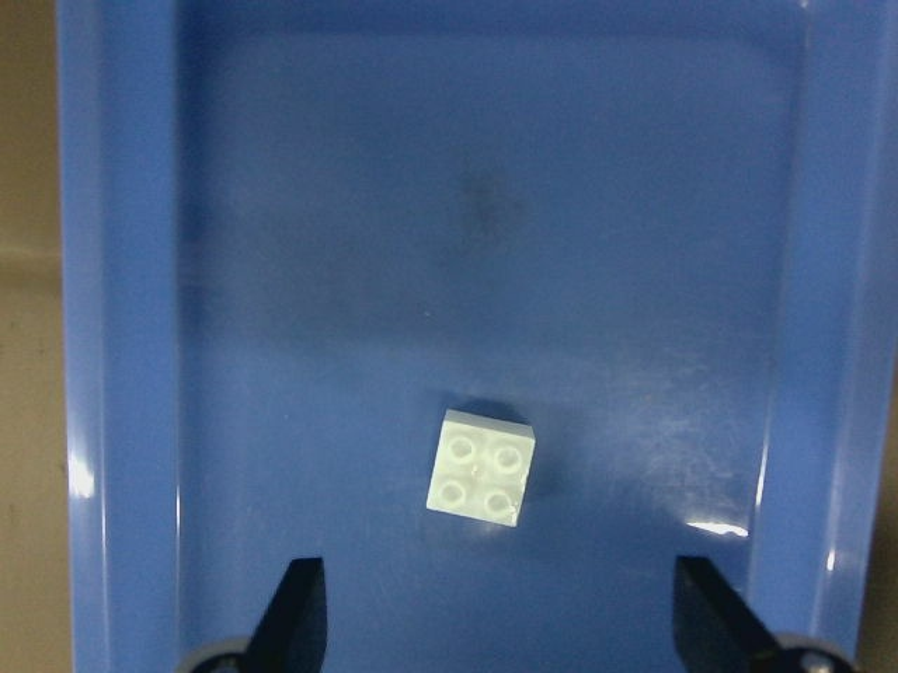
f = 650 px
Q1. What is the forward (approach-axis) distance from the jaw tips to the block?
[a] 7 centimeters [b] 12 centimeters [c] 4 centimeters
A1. a

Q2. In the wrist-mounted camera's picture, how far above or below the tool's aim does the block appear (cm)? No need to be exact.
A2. 1 centimeter up

